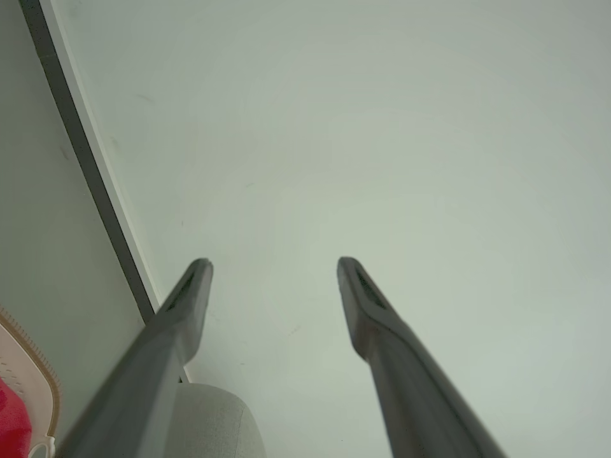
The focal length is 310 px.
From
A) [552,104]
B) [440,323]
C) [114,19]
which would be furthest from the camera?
[440,323]

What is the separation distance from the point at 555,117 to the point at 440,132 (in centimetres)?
19.2

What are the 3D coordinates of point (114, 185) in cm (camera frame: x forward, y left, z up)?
(62.2, 41.2, 9.4)

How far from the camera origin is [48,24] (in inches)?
18.30

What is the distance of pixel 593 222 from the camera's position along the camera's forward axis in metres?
0.668

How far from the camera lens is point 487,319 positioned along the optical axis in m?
0.806

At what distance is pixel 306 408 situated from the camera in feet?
3.313

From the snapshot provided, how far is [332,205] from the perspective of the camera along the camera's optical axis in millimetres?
662

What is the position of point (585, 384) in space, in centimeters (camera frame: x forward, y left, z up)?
(91.3, -76.3, -42.5)

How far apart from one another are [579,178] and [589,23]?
0.266 metres

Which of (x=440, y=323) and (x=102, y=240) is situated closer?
(x=102, y=240)

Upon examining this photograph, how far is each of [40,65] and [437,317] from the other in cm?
99.8

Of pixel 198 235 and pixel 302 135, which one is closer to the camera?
pixel 302 135

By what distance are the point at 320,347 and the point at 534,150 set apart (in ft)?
2.157

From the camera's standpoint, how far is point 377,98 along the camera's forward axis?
22.03 inches

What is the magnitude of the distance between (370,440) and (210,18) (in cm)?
128.8

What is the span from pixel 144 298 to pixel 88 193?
0.314 metres

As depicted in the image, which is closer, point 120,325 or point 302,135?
point 302,135

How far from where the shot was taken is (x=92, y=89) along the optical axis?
530 mm

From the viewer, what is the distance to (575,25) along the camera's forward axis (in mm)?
503

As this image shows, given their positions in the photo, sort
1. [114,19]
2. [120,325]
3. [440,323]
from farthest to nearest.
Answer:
[440,323] → [120,325] → [114,19]

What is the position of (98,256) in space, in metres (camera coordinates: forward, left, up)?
(0.626, 0.451, -0.060)

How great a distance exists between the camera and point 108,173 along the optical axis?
1.990 ft
